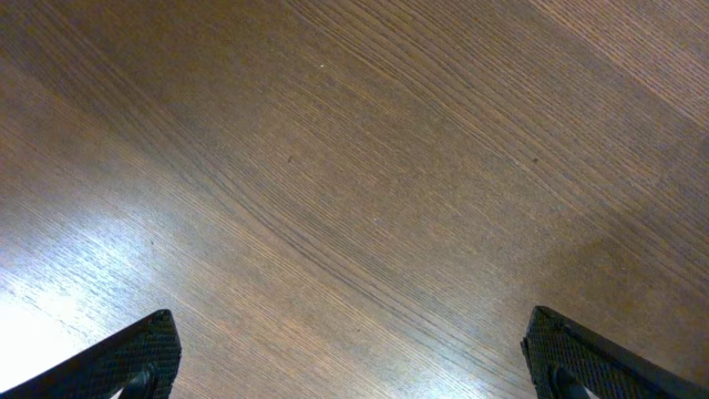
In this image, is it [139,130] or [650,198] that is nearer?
[650,198]

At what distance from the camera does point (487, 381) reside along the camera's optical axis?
321mm

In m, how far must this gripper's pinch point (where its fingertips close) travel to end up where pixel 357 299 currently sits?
0.231

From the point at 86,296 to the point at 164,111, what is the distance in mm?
197

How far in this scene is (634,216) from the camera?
28.7 cm

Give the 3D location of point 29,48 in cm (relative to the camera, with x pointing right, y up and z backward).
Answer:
(-28.4, 13.2, -30.9)

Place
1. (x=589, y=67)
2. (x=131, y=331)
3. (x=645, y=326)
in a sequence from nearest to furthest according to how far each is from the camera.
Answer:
(x=131, y=331) → (x=589, y=67) → (x=645, y=326)

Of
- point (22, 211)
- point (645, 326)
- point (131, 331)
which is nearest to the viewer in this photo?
point (131, 331)

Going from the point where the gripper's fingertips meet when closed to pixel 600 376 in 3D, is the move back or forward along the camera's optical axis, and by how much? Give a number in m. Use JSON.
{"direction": "back", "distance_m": 0.028}

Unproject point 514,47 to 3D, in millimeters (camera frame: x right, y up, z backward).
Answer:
(122, 118, -275)

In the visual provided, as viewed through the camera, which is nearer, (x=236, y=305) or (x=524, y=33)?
(x=524, y=33)

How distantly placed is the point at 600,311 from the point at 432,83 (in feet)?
0.782

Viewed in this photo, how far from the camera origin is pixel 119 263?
13.18 inches

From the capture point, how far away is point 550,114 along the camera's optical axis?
281 millimetres

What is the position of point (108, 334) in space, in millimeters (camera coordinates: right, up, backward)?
(-243, -131, -348)

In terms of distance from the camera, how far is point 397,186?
0.300 metres

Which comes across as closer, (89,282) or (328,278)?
(328,278)

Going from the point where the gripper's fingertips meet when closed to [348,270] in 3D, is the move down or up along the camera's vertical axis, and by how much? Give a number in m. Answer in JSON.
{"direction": "down", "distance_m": 0.028}

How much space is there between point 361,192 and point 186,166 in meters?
0.155

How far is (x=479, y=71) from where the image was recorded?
11.04 inches

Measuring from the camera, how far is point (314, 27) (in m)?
0.286

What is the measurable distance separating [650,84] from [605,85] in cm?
3.3

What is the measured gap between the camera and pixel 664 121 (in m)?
0.274

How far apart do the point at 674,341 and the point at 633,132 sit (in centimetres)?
18.2

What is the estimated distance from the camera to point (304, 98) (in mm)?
295

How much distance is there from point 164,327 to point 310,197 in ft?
0.728

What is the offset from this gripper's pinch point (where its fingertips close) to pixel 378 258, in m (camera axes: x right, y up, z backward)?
(0.020, -0.017, -0.216)
